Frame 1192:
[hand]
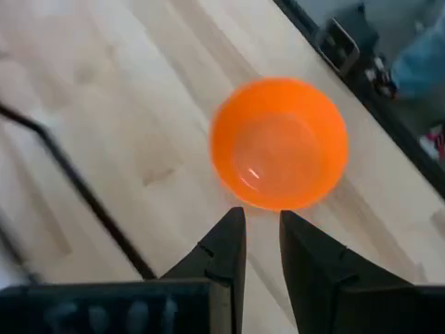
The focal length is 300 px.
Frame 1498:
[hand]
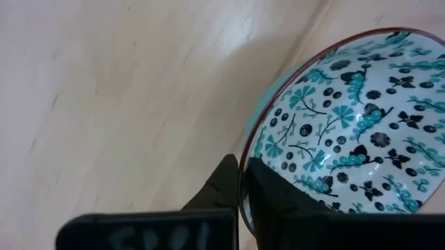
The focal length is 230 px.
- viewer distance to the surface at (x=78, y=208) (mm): 149
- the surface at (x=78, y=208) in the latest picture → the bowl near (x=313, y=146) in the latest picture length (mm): 160
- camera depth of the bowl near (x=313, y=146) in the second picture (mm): 145
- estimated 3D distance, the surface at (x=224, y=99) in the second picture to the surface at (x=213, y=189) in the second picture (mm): 75
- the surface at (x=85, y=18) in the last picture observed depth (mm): 110
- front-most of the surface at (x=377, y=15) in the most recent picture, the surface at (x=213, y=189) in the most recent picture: surface at (x=213, y=189) in the most recent picture
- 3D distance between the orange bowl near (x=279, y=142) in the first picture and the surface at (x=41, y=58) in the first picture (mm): 282
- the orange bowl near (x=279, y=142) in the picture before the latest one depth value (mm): 313
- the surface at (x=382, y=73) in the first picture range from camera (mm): 308
